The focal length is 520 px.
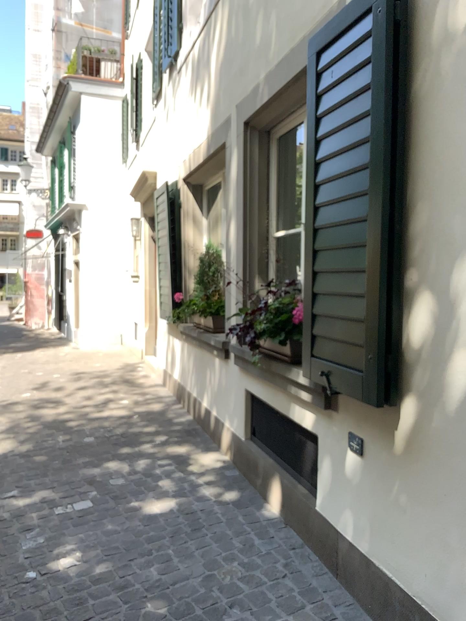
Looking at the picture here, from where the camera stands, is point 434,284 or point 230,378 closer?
point 434,284

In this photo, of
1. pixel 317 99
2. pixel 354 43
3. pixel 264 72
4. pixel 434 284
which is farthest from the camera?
pixel 264 72

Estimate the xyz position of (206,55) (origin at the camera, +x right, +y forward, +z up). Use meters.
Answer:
(-0.23, 4.44, 2.14)

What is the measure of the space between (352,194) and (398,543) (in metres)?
1.31

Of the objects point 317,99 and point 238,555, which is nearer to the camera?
point 317,99

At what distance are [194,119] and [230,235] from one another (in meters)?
1.66

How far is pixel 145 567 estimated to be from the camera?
250 cm

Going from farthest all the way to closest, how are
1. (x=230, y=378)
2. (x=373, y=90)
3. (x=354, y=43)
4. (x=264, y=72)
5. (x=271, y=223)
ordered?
(x=230, y=378), (x=271, y=223), (x=264, y=72), (x=354, y=43), (x=373, y=90)

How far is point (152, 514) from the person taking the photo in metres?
3.06

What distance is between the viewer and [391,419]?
1984 mm

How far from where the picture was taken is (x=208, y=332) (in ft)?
14.7

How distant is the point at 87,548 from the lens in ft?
8.85

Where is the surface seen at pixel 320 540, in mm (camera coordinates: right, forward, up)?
(411, 2500, -1107)

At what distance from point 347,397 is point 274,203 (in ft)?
5.67

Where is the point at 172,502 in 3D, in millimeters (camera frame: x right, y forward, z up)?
(-378, 3221, -1188)

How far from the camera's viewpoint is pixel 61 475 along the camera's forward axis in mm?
3715

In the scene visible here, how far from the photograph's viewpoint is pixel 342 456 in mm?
2328

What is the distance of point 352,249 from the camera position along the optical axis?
203cm

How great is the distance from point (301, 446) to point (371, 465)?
0.69 m

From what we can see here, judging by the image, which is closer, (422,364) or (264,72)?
(422,364)

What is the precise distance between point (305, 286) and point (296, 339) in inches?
17.1

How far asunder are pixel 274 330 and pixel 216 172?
2300mm

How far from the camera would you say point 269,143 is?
3568 millimetres
